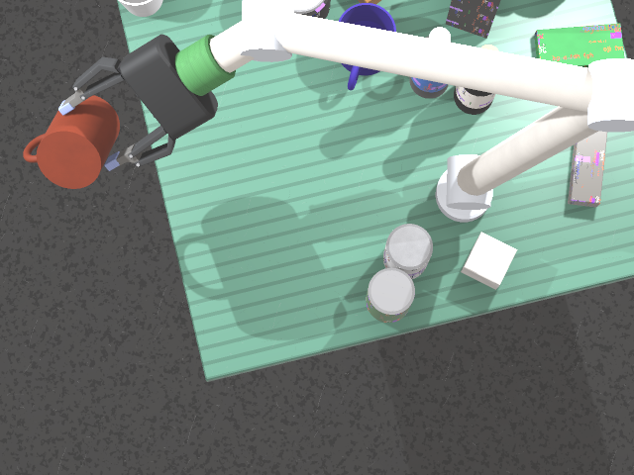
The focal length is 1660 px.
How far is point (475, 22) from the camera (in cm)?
244.4
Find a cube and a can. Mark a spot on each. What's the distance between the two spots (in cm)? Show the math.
Cube: pixel (488, 260), depth ~ 239.3 cm
Can: pixel (408, 249), depth ~ 233.1 cm
Gap across the image ~ 12.0 cm
Depth gap = 239.3 - 233.1 = 6.2 cm
Total distance = sqrt(gap across the image**2 + depth gap**2) = sqrt(12.0**2 + 6.2**2) = 13.5 cm
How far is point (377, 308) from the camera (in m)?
2.320
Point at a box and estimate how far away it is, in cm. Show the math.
Position in the image: (580, 44)
Edges: (536, 50), (622, 44)
Span in the image = sqrt((622 - 536)**2 + (50 - 44)**2) = 86 px
Real span ~ 12.8 cm
Distance from the camera = focal length * real span / span in the image = 1660 * 12.8 / 86 = 247.1 cm
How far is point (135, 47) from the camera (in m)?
2.502
